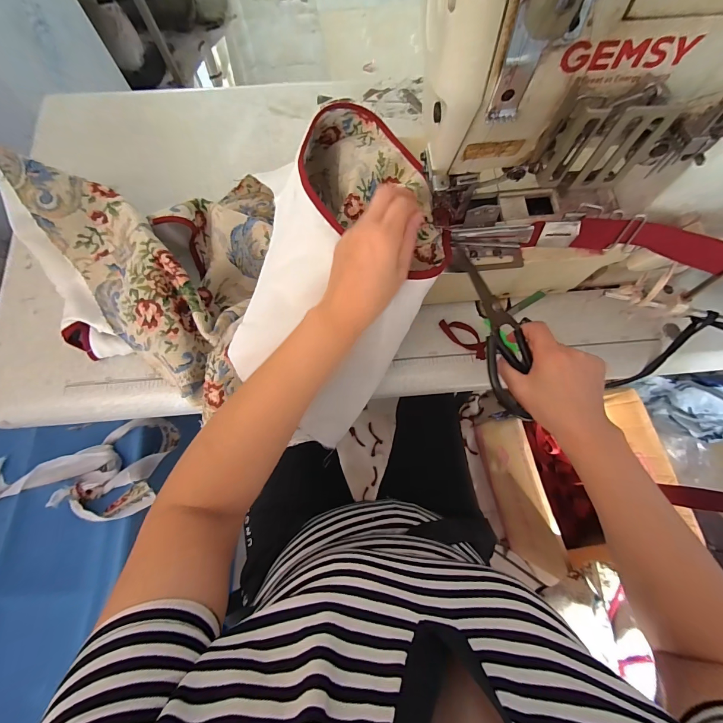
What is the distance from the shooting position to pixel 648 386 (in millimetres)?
1040

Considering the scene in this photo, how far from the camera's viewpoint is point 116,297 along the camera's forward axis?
382mm

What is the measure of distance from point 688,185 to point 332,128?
38.0cm

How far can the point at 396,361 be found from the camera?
43.4 centimetres

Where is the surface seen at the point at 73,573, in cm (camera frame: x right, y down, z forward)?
(-45.5, 33.4, 52.9)

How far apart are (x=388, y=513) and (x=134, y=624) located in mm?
297

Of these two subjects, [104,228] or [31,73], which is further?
[31,73]

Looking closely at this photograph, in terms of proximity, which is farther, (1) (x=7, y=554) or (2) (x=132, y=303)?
(1) (x=7, y=554)

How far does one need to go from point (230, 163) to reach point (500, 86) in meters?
0.435

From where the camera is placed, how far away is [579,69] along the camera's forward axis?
0.197m

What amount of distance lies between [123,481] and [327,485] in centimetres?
33.6

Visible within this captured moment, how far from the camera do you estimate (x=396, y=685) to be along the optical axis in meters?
0.182

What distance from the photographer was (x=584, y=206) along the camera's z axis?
12.80 inches

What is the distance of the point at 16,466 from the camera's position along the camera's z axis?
22.87 inches

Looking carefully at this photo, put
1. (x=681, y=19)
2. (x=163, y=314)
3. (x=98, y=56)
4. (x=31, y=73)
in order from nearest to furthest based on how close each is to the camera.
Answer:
(x=681, y=19), (x=163, y=314), (x=31, y=73), (x=98, y=56)

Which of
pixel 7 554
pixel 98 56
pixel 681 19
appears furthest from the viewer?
pixel 98 56

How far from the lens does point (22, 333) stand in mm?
432

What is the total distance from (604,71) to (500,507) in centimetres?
106.1

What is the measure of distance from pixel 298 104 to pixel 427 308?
1.275 ft

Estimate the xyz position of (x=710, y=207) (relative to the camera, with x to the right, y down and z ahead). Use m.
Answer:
(0.345, -0.152, 0.331)

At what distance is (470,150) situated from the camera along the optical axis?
25.7 centimetres

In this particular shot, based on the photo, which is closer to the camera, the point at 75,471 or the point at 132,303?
the point at 132,303

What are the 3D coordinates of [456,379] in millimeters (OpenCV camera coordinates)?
(123, 23, 436)
